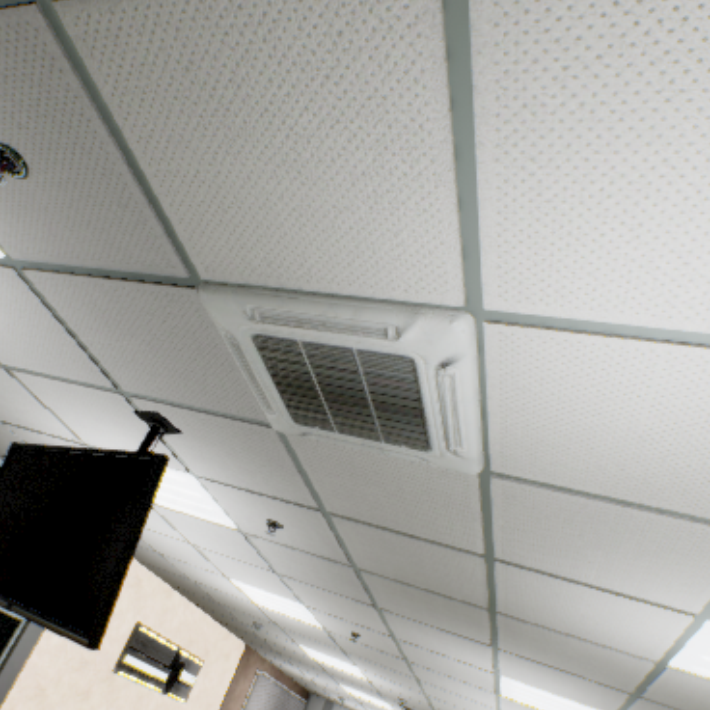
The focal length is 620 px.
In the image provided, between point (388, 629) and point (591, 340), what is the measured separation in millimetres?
4944

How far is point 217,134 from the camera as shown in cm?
167

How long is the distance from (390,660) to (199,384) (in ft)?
18.7

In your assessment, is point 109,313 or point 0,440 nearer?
point 109,313

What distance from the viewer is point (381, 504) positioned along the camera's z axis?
3355mm

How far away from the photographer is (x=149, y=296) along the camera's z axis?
2.44m

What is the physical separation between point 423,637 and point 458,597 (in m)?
1.68

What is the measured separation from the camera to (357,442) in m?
2.72

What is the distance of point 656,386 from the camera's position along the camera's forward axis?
190 centimetres

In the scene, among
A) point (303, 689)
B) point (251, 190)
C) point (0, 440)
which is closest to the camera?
point (251, 190)

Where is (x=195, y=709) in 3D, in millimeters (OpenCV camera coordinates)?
(-2886, 6411, 10381)

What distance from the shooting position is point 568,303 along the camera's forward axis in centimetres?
175

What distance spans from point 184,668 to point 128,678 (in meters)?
1.56

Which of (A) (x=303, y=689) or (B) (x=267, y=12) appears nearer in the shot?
(B) (x=267, y=12)

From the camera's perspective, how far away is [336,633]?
7095 mm

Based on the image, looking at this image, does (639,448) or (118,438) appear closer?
(639,448)

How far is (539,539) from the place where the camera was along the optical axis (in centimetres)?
301

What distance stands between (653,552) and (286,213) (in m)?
2.13

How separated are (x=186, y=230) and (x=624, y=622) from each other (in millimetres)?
3143

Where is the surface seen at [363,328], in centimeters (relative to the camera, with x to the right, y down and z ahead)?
(2, -8, 206)

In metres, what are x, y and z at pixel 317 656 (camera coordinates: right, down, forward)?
(-0.62, 4.81, 9.41)

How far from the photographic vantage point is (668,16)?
3.82 ft

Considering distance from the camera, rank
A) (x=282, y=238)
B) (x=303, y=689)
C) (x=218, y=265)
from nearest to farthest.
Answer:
(x=282, y=238), (x=218, y=265), (x=303, y=689)
